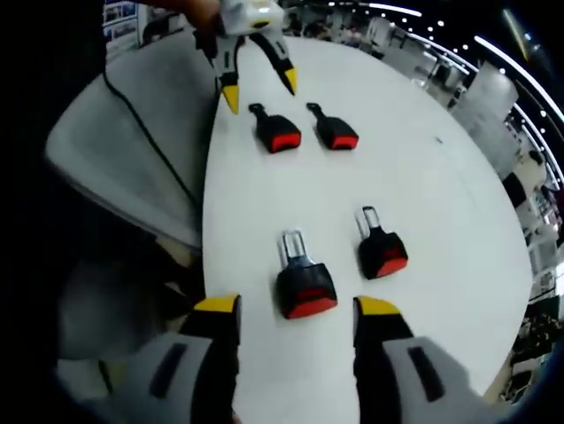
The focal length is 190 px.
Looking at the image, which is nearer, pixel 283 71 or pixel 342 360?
pixel 342 360

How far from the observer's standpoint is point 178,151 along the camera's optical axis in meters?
0.222

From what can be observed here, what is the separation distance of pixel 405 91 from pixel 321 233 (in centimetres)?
92.2

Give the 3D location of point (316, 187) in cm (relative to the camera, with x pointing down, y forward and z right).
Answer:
(-3.2, 23.9, 4.5)

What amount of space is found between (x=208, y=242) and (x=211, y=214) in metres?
0.035

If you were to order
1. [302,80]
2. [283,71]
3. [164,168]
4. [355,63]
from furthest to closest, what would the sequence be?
[355,63] > [302,80] > [283,71] > [164,168]

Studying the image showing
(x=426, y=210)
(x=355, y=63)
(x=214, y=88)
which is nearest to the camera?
(x=426, y=210)

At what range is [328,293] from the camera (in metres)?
0.148

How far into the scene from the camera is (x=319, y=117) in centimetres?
29.6

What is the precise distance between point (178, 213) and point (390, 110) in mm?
579

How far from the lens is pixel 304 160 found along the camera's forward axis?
0.262 m

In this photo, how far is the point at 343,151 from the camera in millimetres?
284

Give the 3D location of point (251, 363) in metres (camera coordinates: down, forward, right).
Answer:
(0.140, 0.130, -0.030)

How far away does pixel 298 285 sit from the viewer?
0.151 meters

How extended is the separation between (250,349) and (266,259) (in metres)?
0.093

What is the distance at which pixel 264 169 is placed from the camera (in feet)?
0.805

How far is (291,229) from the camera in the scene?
20.5cm

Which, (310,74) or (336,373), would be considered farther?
(310,74)

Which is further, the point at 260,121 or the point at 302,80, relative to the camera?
the point at 302,80

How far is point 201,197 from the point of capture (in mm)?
254

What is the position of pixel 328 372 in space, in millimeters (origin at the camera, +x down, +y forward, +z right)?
(157, 128, 45)

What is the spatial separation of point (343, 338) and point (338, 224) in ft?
0.422
